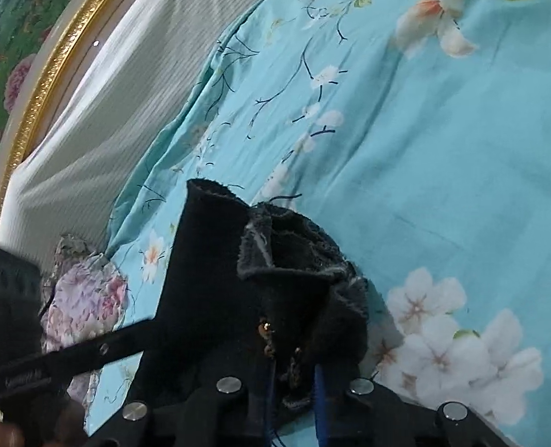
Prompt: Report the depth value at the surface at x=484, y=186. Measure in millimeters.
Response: 86 millimeters

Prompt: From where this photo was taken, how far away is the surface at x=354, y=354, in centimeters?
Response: 9.5 centimeters

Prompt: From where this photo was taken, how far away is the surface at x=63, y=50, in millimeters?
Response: 596 millimeters

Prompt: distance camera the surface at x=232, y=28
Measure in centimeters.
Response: 52.8 centimeters

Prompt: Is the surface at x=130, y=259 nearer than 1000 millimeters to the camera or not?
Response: yes

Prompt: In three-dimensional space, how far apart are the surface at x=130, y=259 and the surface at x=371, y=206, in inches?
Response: 23.0 inches

